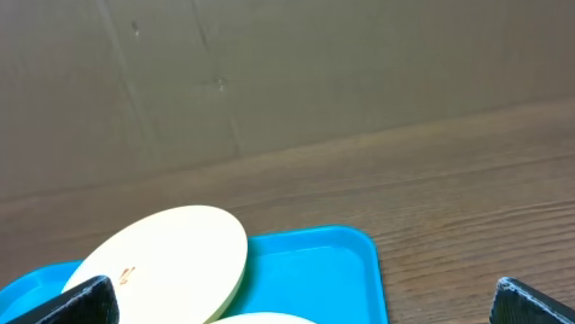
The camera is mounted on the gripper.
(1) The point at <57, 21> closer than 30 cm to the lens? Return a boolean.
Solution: False
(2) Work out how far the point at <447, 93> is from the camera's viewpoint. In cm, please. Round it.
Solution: 58 cm.
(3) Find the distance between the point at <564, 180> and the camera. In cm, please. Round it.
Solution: 39 cm.
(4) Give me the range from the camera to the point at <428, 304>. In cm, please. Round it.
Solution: 30 cm.
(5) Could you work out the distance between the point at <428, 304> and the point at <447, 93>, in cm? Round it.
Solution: 38 cm.
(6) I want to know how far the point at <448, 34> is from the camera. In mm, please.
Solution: 544 mm.
